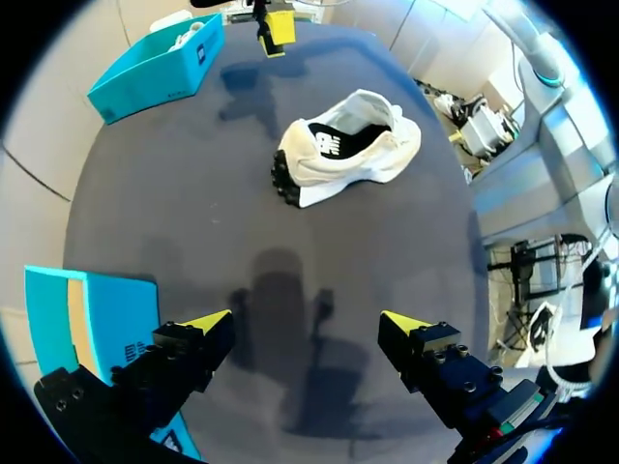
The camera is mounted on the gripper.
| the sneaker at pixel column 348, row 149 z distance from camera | 28 cm |
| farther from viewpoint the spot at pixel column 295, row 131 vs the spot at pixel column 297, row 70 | the spot at pixel column 297, row 70 |
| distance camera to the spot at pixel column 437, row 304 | 29 cm |
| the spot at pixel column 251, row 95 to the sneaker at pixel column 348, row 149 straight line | 26 cm |
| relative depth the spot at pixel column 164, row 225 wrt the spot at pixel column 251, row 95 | -9 cm |
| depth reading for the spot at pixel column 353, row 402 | 23 cm |
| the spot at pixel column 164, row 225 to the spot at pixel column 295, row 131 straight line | 24 cm |
